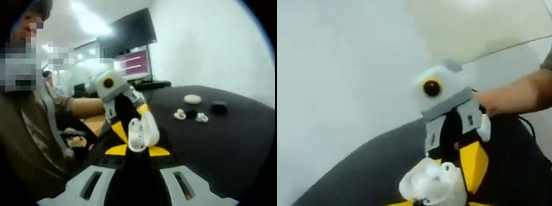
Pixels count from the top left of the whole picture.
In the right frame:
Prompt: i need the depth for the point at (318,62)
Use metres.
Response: 0.740 metres.

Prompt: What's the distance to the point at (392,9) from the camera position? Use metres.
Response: 0.668 metres.

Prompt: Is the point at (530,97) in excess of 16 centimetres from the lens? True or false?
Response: True.

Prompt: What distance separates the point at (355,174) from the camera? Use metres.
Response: 0.363 metres.

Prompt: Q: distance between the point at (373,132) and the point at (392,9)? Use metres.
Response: 0.630 metres.

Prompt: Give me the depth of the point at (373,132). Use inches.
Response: 33.4 inches.

